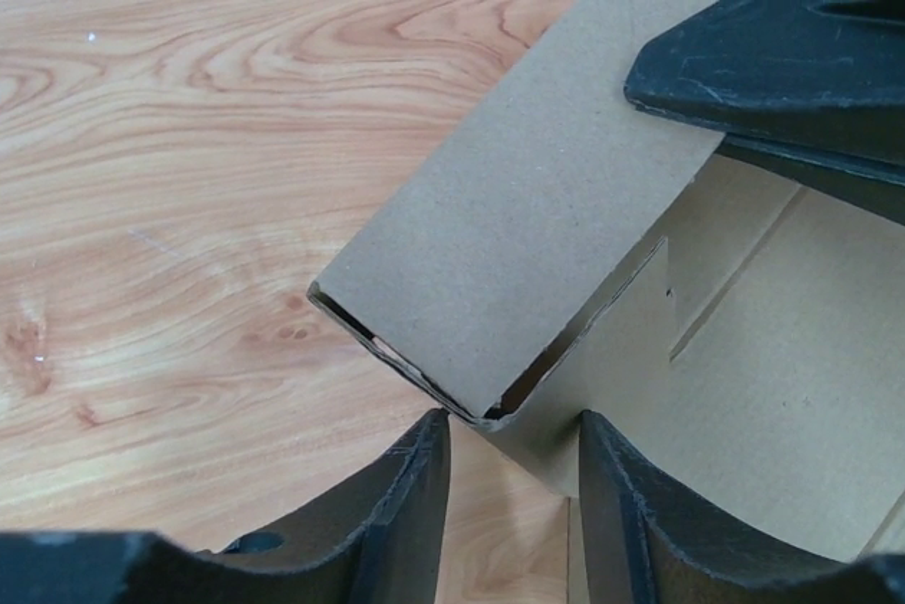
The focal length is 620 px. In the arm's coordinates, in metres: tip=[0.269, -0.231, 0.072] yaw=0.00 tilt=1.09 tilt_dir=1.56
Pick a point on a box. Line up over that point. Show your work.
Box: at (516, 245)
Spot straight below the gripper: (512, 423)
Error right in the picture: about 0.000 m
Error up in the picture: about 0.036 m
Picture right, in the arm's axes = (cos(yaw), sin(yaw)) = (cos(0.00), sin(0.00)) = (1.000, 0.000)
Picture up, in the arm's axes = (-sin(yaw), cos(yaw)) = (0.000, 1.000)
Move = error right * picture right + error up * picture up = 0.000 * (1.000, 0.000) + 0.036 * (0.000, 1.000) = (0.000, 0.036) m
Goal = tip + move = (0.269, -0.231) + (0.000, 0.036) = (0.269, -0.195) m
Distance to move = sqrt(0.000^2 + 0.036^2) = 0.036 m
Lined up before moving (within 0.02 m)? 0.036 >= 0.02, so no
